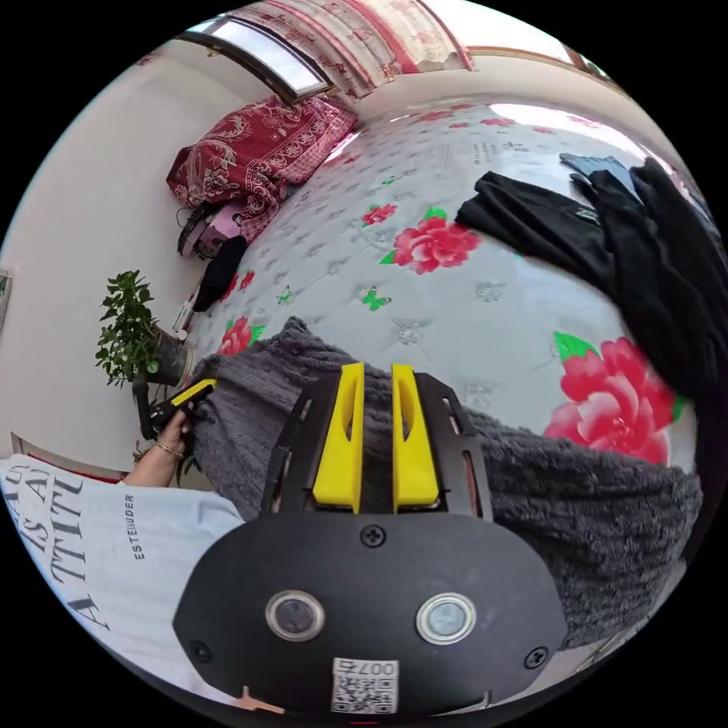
What's the extra depth of the surface at <174, 330> beyond the surface at <506, 269>?
(1) 23.5 centimeters
(2) 71.4 centimeters
(3) 41.0 centimeters
(4) 13.5 centimeters
Answer: (2) 71.4 centimeters
Depth to the surface at <481, 337>, please.
(1) 118.1 centimeters
(2) 11.4 centimeters
(3) 24.9 centimeters
(4) 54.2 centimeters
Answer: (3) 24.9 centimeters
What's the distance to the surface at <529, 327> from the camera position?
(1) 14.6 centimeters
(2) 9.7 centimeters
(3) 22.0 centimeters
(4) 6.4 centimeters
Answer: (3) 22.0 centimeters
What's the z-distance of the surface at <264, 337> from the camera?
(1) 48.7 centimeters
(2) 98.6 centimeters
Answer: (1) 48.7 centimeters
